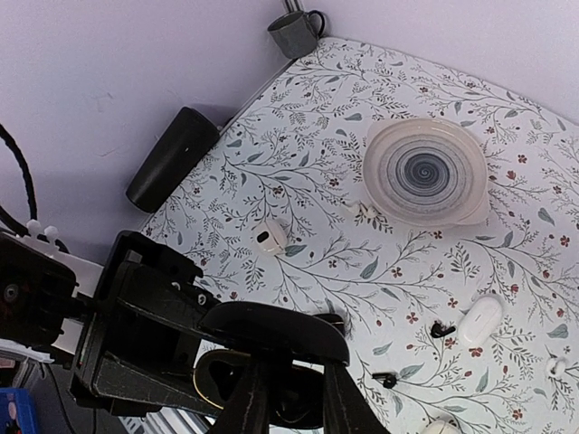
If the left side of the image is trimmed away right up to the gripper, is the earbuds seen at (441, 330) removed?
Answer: No.
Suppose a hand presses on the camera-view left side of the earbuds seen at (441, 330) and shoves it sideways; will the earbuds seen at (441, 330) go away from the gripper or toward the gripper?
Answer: Away from the gripper.
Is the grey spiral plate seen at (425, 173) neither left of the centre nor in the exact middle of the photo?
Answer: Yes.
